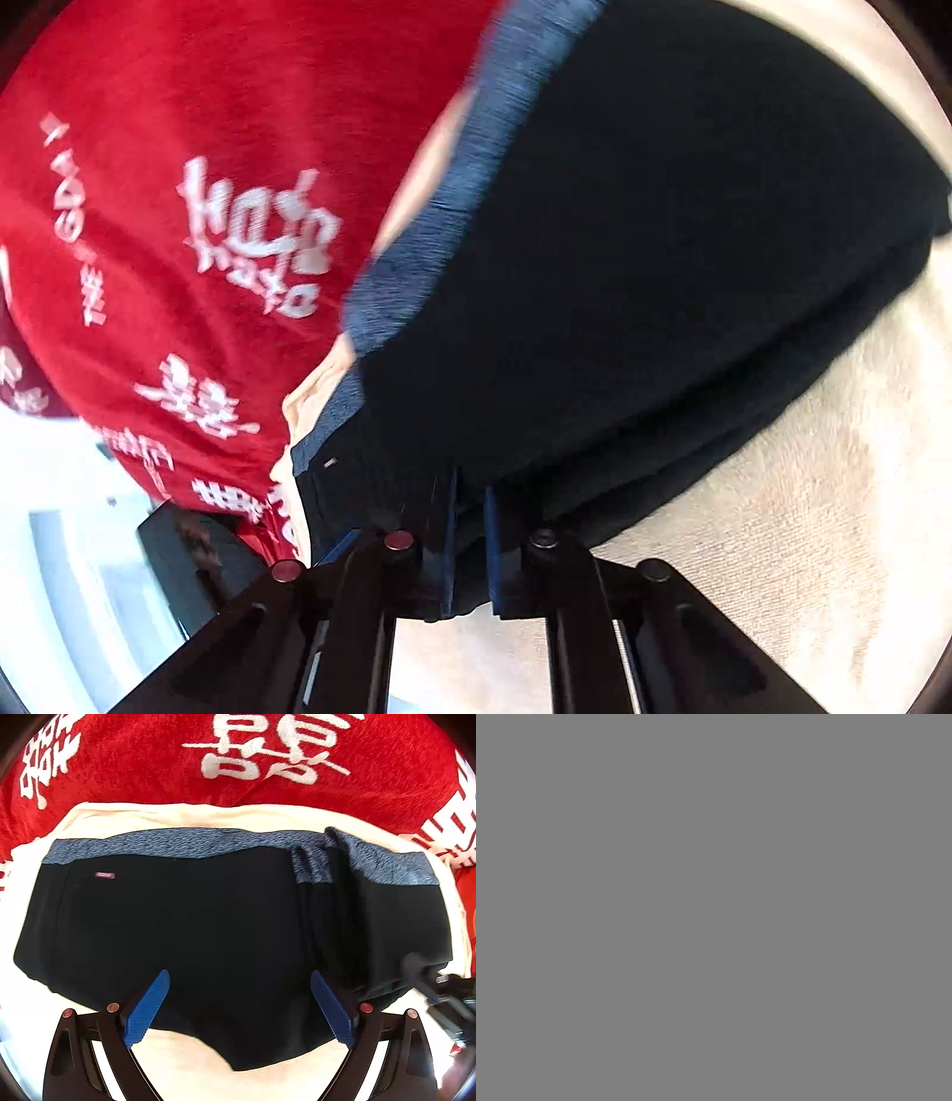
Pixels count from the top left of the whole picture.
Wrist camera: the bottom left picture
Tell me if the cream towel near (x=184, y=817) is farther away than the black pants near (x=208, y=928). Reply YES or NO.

YES.

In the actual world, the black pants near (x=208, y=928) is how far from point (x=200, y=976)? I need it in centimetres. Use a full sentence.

A string stretched from the black pants near (x=208, y=928) to point (x=200, y=976) would measure 3.8 centimetres.

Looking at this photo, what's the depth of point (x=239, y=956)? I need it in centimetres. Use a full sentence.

Seen from the camera, point (x=239, y=956) lies at a depth of 13.6 centimetres.

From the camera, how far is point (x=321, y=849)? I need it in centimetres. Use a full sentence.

Measured from the camera, point (x=321, y=849) is 14.1 centimetres away.

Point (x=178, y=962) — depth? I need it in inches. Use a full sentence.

The distance from the camera to point (x=178, y=962) is 5.3 inches.

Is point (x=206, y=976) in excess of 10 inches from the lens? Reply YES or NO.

NO.

